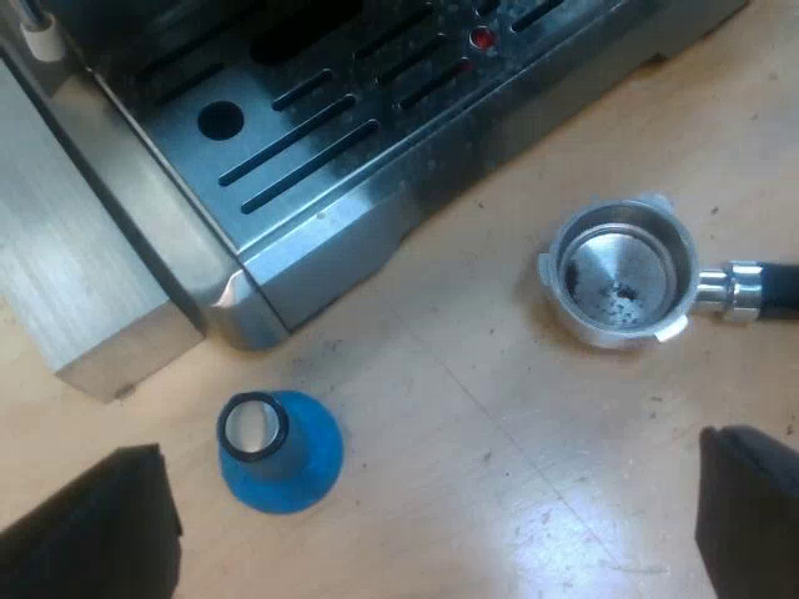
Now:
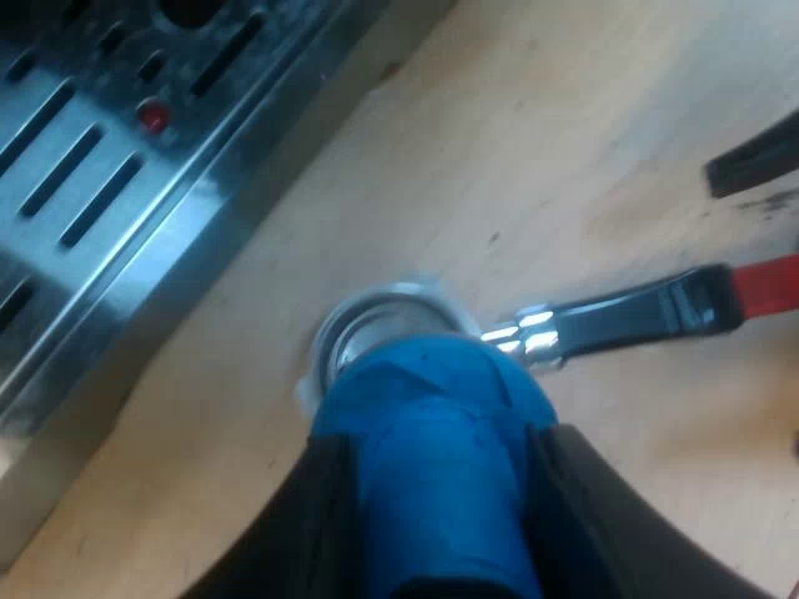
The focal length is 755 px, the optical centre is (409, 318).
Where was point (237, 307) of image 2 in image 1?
[488, 214]
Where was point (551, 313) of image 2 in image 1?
[759, 268]
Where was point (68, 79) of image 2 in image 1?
[428, 3]
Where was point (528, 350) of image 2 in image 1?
[737, 291]
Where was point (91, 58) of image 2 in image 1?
out of view
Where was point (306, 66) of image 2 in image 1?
[601, 27]
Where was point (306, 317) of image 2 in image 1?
[541, 234]
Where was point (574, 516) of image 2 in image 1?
on the gripper
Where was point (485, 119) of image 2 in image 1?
[723, 121]
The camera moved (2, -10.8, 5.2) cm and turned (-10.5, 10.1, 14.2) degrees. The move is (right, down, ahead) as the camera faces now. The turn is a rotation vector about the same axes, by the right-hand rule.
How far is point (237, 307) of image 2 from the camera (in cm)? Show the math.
Match in image 1: (488, 214)
Lens distortion: small
Without the rotation = (488, 214) rotated by (10.5, -10.1, -14.2) degrees = (309, 68)
Disparity in y = 68 - 307 = -239 px
Pixels from centre = 68 - 318 = -250 px
Depth = (focal length · move down - pixels from centre · move ahead) / disparity = (755 · (-10.8) - (-250) · 5.2) / (-239) = (-8154 - (-1300)) / (-239) = -6854 / (-239) = 28.7 cm
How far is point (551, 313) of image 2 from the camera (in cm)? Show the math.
Match in image 1: (759, 268)
Lens distortion: small
Without the rotation = (759, 268) rotated by (10.5, -10.1, -14.2) degrees = (580, 67)
Disparity in y = 67 - 313 = -246 px
Pixels from centre = 67 - 318 = -251 px
Depth = (focal length · move down - pixels from centre · move ahead) / disparity = (755 · (-10.8) - (-251) · 5.2) / (-246) = (-8154 - (-1305.2)) / (-246) = -6848.8 / (-246) = 27.8 cm
